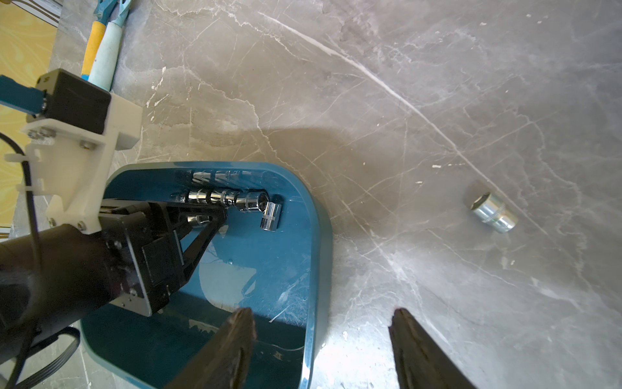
Query: the silver socket at (489, 207) relative to the jaws, all three axes please
Reply in plain English.
Result: Move 11.6 cm right, 1.6 cm up and 6.7 cm forward.
